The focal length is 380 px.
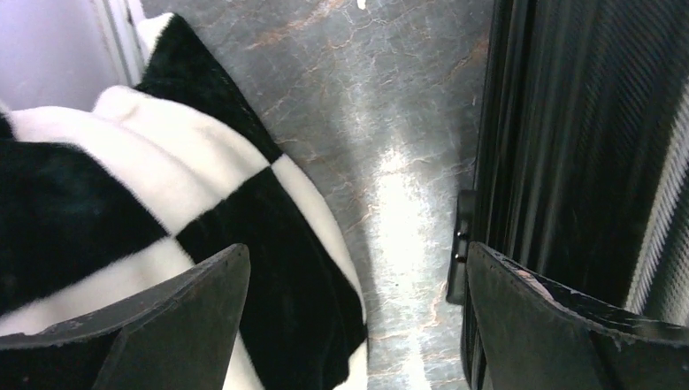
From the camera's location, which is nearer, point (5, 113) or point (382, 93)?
point (5, 113)

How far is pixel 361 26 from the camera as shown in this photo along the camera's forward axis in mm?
296

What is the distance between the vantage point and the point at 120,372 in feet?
0.23

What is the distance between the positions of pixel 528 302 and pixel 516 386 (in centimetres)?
2.6

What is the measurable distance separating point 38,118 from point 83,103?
0.17m

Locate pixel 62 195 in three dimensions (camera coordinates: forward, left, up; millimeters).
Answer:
(162, 116, 0)

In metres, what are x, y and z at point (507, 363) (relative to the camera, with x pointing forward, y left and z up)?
(0.104, -0.046, -0.048)

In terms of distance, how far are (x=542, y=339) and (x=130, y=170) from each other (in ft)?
0.65

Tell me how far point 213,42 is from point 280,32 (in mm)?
60

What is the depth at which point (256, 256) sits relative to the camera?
22.4 centimetres

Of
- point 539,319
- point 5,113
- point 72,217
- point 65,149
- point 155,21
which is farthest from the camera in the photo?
point 155,21

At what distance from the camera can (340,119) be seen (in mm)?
319

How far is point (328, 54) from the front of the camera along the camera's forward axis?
30.7 centimetres

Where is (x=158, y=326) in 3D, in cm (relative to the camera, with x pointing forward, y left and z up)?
(8.4, 4.0, -2.9)

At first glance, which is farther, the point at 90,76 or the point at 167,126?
the point at 90,76

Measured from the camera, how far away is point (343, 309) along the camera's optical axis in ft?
0.97

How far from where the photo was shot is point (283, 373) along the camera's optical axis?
20.9 cm

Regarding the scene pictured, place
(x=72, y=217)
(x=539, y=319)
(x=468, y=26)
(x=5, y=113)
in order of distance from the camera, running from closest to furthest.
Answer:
(x=539, y=319), (x=72, y=217), (x=5, y=113), (x=468, y=26)

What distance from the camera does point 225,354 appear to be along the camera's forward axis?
0.404 feet

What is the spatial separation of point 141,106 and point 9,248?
0.553 feet

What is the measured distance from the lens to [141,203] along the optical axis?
180 mm

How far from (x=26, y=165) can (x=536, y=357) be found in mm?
206

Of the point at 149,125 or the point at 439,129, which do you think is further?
the point at 439,129
